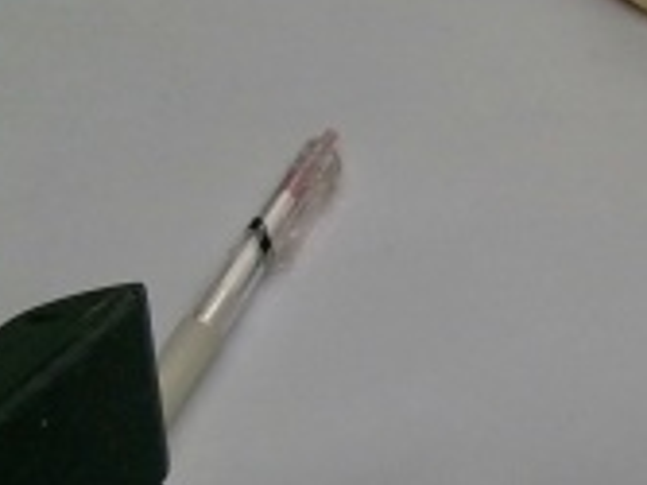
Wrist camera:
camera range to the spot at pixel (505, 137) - 311 mm.
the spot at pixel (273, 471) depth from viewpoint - 209 mm.
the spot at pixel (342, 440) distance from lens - 215 mm.
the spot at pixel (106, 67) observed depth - 333 mm.
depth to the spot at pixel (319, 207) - 280 mm.
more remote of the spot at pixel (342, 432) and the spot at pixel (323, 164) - The spot at pixel (323, 164).
